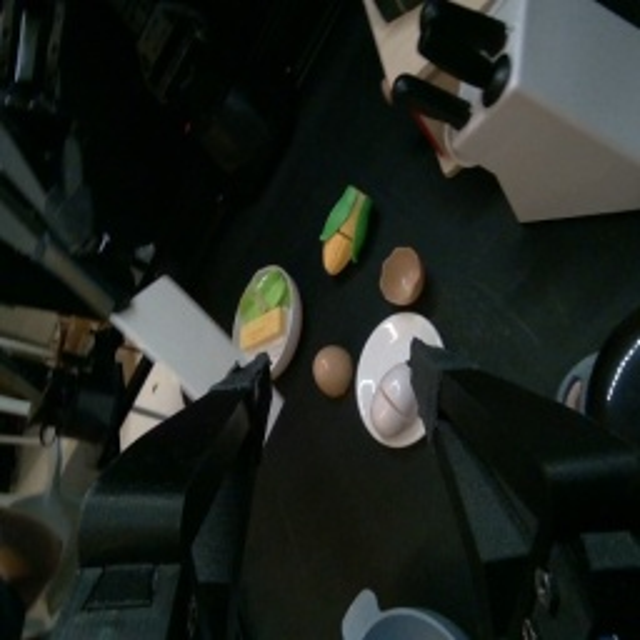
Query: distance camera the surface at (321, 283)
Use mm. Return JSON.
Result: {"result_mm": 487}
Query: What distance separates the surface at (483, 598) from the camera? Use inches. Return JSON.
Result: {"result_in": 4.0}
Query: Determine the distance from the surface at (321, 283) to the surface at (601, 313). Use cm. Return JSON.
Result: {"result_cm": 29.0}
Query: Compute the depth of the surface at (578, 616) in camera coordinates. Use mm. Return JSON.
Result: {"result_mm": 65}
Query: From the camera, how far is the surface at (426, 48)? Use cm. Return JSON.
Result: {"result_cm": 22.6}
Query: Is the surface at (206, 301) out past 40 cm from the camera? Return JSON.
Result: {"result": true}
